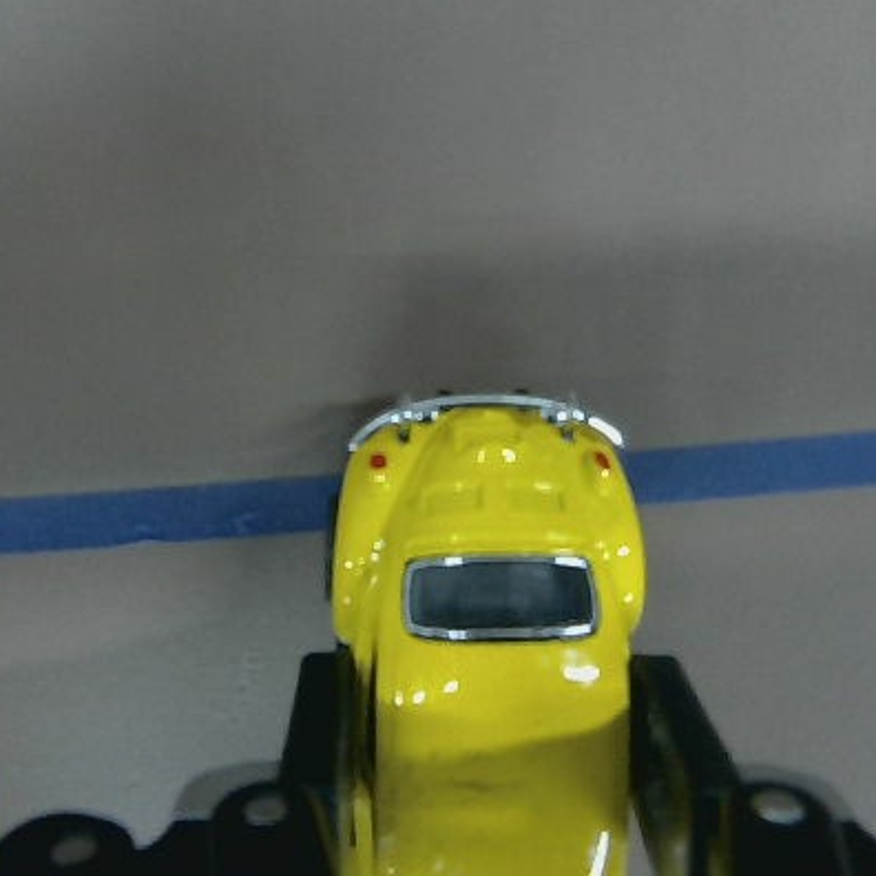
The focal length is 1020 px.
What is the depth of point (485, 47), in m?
0.158
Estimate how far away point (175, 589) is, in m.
0.180
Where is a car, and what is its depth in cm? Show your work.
Position in the image: (485, 543)
Edge pixels: (337, 634), (631, 634)
Span in the image = 631 − 337 = 294 px
Physical span ≈ 4.2 cm
Depth = focal length × physical span ÷ span in the image = 1020 × 4.2 ÷ 294 = 14.6 cm
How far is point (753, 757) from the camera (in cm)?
19.3
